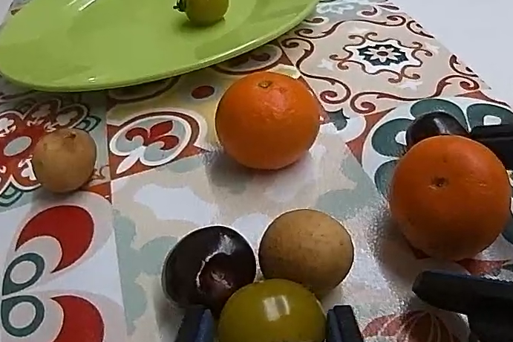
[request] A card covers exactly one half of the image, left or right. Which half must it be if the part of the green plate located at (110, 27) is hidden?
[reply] left
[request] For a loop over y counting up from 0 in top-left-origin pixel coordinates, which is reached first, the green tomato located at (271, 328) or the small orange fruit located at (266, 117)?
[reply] the small orange fruit
